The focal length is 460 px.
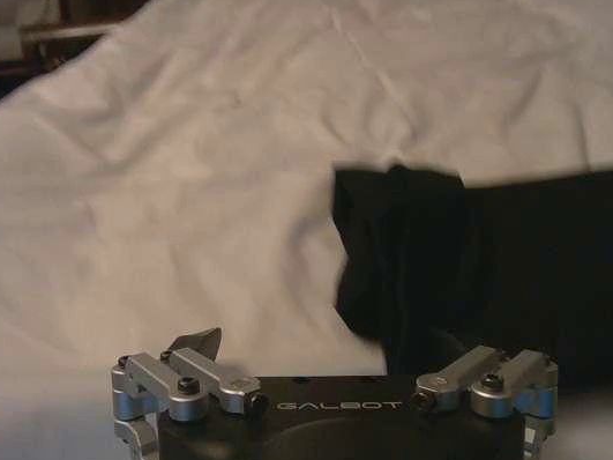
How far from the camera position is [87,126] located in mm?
493

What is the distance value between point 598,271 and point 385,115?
26.5cm

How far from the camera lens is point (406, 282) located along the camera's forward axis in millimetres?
233

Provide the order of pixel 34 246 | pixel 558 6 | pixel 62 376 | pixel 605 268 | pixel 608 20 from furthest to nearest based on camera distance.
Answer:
pixel 558 6
pixel 608 20
pixel 34 246
pixel 605 268
pixel 62 376

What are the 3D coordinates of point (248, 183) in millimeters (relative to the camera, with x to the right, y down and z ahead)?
(-47, -38, 372)

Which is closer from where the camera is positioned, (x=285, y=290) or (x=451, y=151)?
(x=285, y=290)

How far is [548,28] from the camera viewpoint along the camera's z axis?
0.722 m

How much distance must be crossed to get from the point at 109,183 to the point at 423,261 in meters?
0.289

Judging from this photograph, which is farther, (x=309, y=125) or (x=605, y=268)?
(x=309, y=125)

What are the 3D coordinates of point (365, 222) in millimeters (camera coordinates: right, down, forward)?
(34, -4, 261)

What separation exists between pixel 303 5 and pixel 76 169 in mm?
782

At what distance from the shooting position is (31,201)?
348 mm

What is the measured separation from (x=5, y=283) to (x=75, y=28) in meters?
1.556

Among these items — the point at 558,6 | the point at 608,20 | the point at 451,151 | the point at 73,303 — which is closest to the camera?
the point at 73,303

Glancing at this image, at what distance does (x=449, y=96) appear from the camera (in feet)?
1.619

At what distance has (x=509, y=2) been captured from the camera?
894mm

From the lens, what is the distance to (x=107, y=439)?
0.189 metres

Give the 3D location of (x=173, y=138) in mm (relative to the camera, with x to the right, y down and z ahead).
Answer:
(-137, -95, 470)

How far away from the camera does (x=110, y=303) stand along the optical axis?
269mm

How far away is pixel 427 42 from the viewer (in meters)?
0.671

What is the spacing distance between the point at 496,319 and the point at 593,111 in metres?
0.339

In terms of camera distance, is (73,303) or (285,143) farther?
(285,143)

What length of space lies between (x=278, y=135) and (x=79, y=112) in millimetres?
254
